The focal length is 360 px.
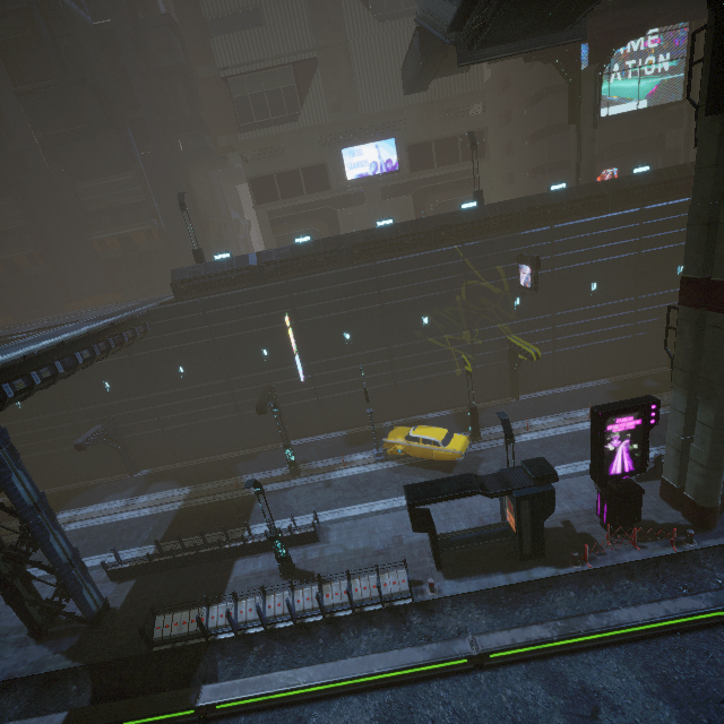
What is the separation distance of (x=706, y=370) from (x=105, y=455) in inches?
1429

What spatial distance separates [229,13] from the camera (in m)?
31.6

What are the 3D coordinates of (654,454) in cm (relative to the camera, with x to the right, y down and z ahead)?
(1565, 493, 1938)

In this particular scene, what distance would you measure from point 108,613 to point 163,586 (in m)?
2.37

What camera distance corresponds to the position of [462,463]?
856 inches

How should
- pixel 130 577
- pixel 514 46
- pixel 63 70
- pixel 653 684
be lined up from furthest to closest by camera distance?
pixel 63 70, pixel 130 577, pixel 514 46, pixel 653 684

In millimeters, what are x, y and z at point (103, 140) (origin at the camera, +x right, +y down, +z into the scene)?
(-23386, -20008, 32750)

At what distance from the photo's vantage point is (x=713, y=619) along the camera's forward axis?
12.6 m

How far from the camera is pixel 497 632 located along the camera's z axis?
1309 centimetres

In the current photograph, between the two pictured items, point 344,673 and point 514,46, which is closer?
point 344,673

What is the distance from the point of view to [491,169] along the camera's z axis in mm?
44219

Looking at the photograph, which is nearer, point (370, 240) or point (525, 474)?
point (525, 474)

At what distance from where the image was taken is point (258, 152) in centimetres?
3850

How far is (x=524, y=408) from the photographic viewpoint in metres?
26.0

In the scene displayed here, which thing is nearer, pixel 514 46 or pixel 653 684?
pixel 653 684

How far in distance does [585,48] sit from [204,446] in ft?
146

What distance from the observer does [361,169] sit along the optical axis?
35.7 m

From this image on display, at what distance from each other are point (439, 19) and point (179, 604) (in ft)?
93.2

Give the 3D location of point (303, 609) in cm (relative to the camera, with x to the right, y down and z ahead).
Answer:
(-235, 999, 1462)

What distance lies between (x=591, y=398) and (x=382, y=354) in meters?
15.0

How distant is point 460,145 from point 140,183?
103 ft

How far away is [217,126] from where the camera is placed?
3669cm

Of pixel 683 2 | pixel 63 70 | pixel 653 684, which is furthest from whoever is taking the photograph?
pixel 63 70
